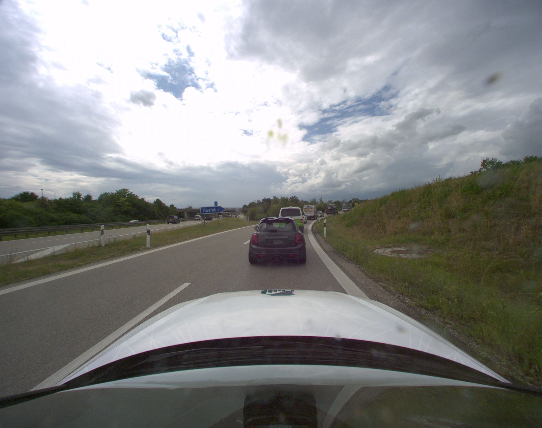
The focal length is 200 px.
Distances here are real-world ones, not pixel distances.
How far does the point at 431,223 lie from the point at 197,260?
32.9 feet

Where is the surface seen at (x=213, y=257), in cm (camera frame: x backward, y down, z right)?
(-721, 156, -218)

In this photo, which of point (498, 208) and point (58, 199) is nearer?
point (498, 208)

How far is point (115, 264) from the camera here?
635 centimetres

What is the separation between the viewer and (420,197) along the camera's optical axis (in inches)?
492

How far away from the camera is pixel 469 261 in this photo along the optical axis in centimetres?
550

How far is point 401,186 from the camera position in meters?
17.2

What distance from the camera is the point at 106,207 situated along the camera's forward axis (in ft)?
203

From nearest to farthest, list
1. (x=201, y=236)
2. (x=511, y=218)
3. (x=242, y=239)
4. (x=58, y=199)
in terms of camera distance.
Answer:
(x=511, y=218) < (x=242, y=239) < (x=201, y=236) < (x=58, y=199)

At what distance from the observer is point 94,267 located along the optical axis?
5.99m

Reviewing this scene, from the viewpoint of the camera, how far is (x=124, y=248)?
9.46m

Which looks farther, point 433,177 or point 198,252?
point 433,177

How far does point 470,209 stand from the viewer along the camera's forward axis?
815cm

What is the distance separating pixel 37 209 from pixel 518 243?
2556 inches

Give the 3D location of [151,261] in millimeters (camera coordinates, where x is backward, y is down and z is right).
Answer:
(-6772, 1595, -4119)

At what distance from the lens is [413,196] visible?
551 inches

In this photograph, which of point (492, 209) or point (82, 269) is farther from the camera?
point (492, 209)

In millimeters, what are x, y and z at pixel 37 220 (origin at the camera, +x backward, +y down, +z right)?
(-38429, 1434, -45056)

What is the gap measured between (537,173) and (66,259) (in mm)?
17063

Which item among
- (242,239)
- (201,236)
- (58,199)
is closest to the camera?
(242,239)

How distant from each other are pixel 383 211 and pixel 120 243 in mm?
17132

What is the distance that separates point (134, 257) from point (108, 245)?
14.2ft

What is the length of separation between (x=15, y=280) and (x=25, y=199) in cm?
9117
